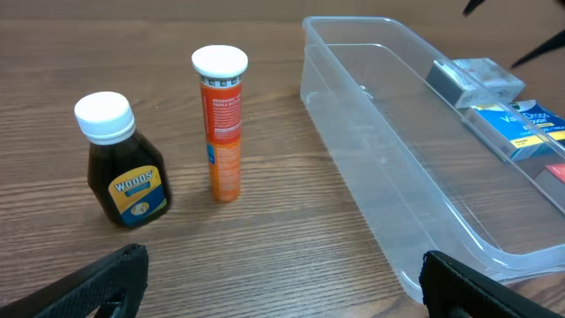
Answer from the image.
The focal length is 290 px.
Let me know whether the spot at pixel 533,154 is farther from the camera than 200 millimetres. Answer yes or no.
yes
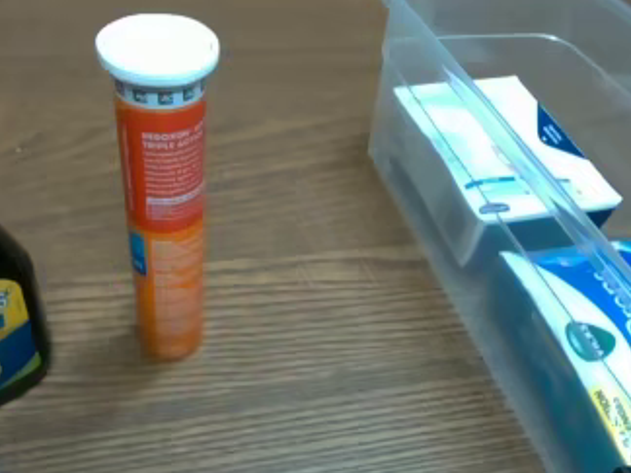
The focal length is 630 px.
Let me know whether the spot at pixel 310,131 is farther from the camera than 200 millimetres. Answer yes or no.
yes
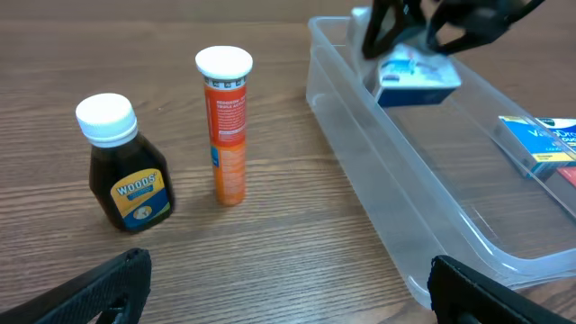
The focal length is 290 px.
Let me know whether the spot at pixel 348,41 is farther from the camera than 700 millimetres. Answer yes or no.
no
